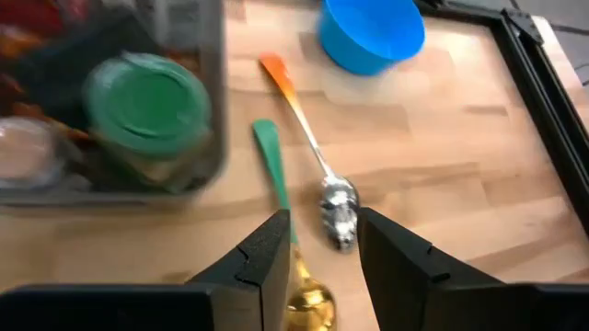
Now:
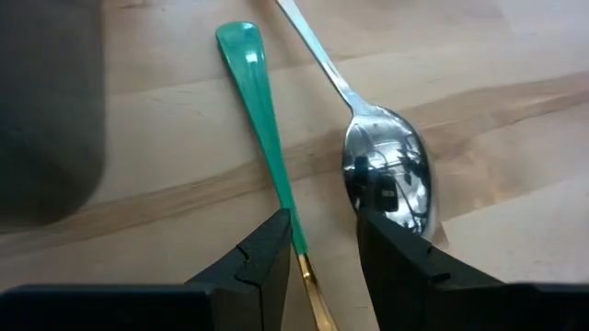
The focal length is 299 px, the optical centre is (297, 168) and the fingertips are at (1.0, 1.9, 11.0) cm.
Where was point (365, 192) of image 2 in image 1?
[329, 217]
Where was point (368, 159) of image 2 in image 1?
[332, 199]
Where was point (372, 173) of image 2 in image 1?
[333, 207]
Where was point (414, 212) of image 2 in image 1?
[352, 232]
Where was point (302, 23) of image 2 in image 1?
[304, 122]
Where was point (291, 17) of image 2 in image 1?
[299, 118]
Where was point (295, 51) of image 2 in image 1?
[297, 137]
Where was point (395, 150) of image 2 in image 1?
[344, 196]
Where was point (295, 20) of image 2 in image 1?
[301, 120]
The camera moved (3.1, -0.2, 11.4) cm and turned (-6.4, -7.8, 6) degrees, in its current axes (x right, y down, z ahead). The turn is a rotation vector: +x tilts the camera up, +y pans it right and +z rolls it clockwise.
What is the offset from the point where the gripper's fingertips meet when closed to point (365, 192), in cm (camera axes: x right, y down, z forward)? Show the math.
Same point in image 1: (329, 217)
Lens distortion: small, but the point shifts too little to triangulate reliably
Depth by eye ~ 11.3 cm
Right of the camera = (x - centre x) * depth / focal length = (365 - 297) * 11.3 / 299 = 2.6 cm
Down from the camera = (y - centre y) * depth / focal length = (192 - 168) * 11.3 / 299 = 0.9 cm
From the fingertips = (right, down, depth) - fingertips = (2.6, 0.9, 11.3) - (1.0, 1.9, 11.0) = (1.6, -1.0, 0.3) cm
Between the fingers? maybe
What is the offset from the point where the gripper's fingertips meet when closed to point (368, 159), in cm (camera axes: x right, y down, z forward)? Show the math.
Same point in image 1: (332, 199)
Lens distortion: small
Corrected for the turn = (332, 199) rotated by (6.4, 7.8, -6) degrees = (375, 160)
Disparity in x = 375 - 368 = 7 px, too small to triangulate
Depth by eye ~ 11.6 cm
Right of the camera = (x - centre x) * depth / focal length = (368 - 297) * 11.6 / 299 = 2.8 cm
Down from the camera = (y - centre y) * depth / focal length = (159 - 168) * 11.6 / 299 = -0.3 cm
From the fingertips = (right, down, depth) - fingertips = (2.8, -0.3, 11.6) - (1.0, 1.9, 11.0) = (1.8, -2.2, 0.6) cm
Between the fingers? no
